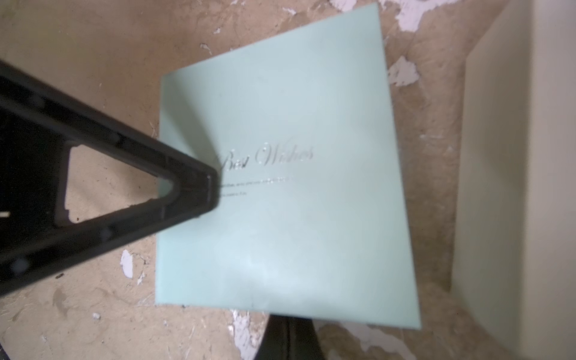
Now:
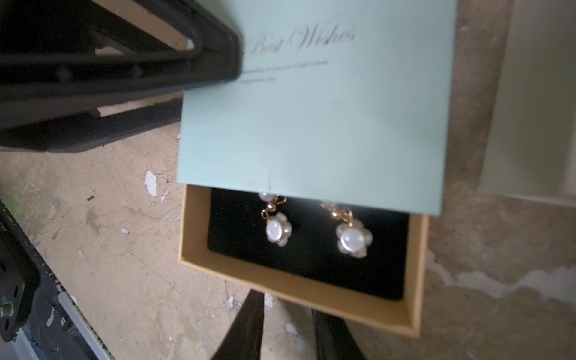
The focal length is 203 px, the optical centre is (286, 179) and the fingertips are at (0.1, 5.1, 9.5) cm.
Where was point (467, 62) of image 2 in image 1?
[428, 167]
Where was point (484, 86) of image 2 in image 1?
[446, 191]
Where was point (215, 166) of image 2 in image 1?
[195, 282]
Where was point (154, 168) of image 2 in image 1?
[131, 247]
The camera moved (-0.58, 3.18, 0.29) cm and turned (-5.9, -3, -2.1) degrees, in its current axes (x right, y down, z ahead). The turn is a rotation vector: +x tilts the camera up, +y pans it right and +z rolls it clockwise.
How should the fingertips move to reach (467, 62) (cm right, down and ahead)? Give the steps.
Match in image 1: (428, 167)
Lens distortion: small
Corrected for the turn = (428, 167) rotated by (5.9, 3, 2.1) degrees = (447, 151)
Disparity in y = 151 - 62 = 89 px
Pixels from centre = 151 - 179 = -28 px
Depth = (focal length × move down - pixels from centre × move ahead) / disparity = (203 × 3.18 - (-28) × 0.29) / 89 = (645.54 - (-8.12)) / 89 = 653.66 / 89 = 7.3 cm
Right of the camera ≈ 6.6 cm
Down from the camera ≈ -4.0 cm
From the fingertips = (right, down, depth) - fingertips = (6.6, -4.0, 7.3) - (0.1, 5.1, 9.5) = (6.5, -9.1, -2.2) cm
Between the fingers? no
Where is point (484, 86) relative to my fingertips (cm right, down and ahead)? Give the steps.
Match in image 1: (446, 191)
Lens distortion: small
Corrected for the turn = (446, 191) rotated by (5.9, 3, 2.1) degrees = (463, 176)
Disparity in y = 176 - 86 = 90 px
Pixels from centre = 176 - 179 = -3 px
Depth = (focal length × move down - pixels from centre × move ahead) / disparity = (203 × 3.18 - (-3) × 0.29) / 90 = (645.54 - (-0.87)) / 90 = 646.41 / 90 = 7.2 cm
Right of the camera ≈ 7.1 cm
Down from the camera ≈ -3.1 cm
From the fingertips = (right, down, depth) - fingertips = (7.1, -3.1, 7.2) - (0.1, 5.1, 9.5) = (7.0, -8.2, -2.3) cm
Between the fingers? no
